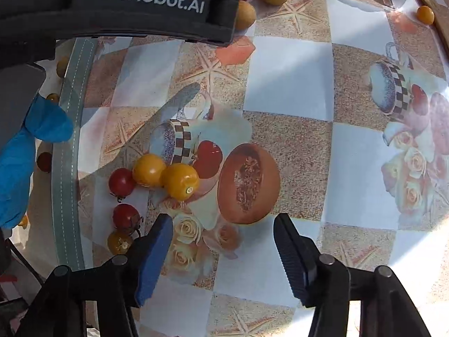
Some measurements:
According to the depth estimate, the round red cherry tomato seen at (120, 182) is fifteen centimetres from the camera.
